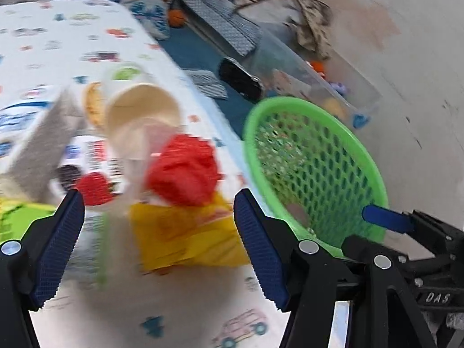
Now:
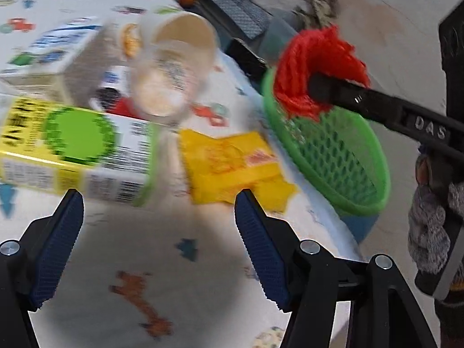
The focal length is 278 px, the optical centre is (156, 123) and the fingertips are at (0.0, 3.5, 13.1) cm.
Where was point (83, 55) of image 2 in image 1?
[33, 143]
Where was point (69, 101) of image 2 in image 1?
[22, 196]
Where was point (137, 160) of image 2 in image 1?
[87, 259]
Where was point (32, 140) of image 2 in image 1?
out of view
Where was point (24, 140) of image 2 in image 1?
out of view
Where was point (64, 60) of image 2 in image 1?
[11, 155]
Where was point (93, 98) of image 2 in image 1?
[53, 180]
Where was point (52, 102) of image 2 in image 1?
[6, 199]
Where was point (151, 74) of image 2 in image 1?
[112, 145]
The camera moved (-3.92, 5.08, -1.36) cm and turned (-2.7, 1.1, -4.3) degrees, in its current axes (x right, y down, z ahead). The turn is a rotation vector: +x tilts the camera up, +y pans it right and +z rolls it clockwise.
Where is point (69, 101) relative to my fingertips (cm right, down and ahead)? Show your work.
In image 1: (22, 196)
Lens distortion: too large to triangulate
Estimated depth ≈ 18.6 cm
Right of the camera ≈ -6.1 cm
Down from the camera ≈ -1.5 cm
Offset = (right, down, depth) - fingertips = (-6.1, -1.5, 18.6) - (0.0, 3.5, 13.1) = (-6.1, -5.0, 5.5) cm
Would the fingertips close on that exact spot? no
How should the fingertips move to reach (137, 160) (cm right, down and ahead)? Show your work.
In image 1: (87, 259)
Lens distortion: too large to triangulate
Estimated depth ≈ 16.9 cm
Right of the camera = (x - centre x) * depth / focal length = (137 - 156) * 16.9 / 278 = -1.2 cm
Down from the camera = (y - centre y) * depth / focal length = (160 - 123) * 16.9 / 278 = 2.2 cm
Offset = (right, down, depth) - fingertips = (-1.2, 2.2, 16.9) - (0.0, 3.5, 13.1) = (-1.2, -1.3, 3.8) cm
Would the fingertips close on that exact spot? no
